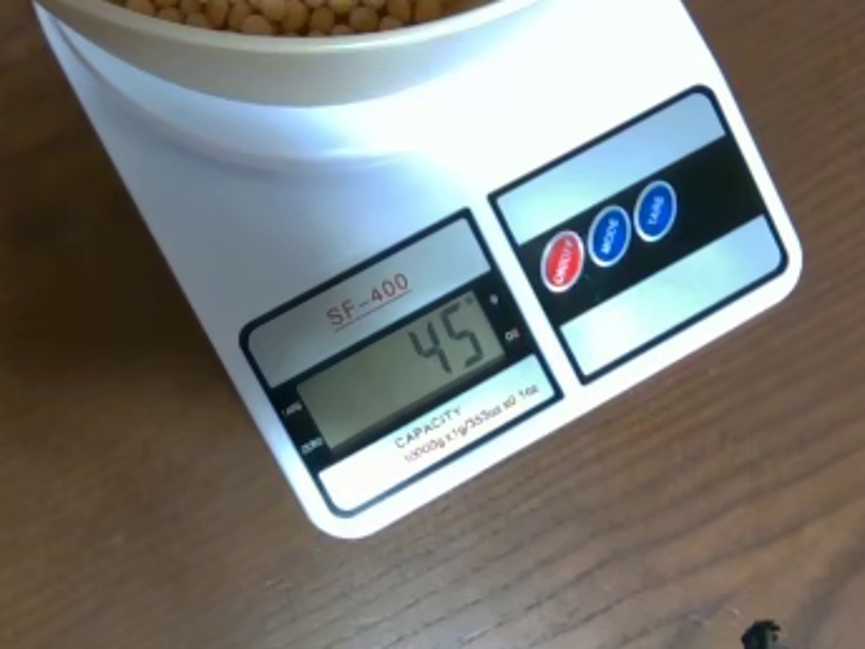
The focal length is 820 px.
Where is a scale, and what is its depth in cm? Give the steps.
Position in the image: (461, 247)
Opposite edges: (182, 284), (686, 9)
Apparent size = √((686 − 182)² + (284 − 9)²) = 574 px
Real size ≈ 15.3 cm
Depth = focal length × real size / apparent size = 820 × 15.3 / 574 = 21.9 cm
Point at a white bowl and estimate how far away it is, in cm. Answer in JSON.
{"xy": [265, 71], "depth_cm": 13.9}
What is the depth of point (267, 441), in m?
0.210
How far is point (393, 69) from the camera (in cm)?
14.6
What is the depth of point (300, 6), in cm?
18.7
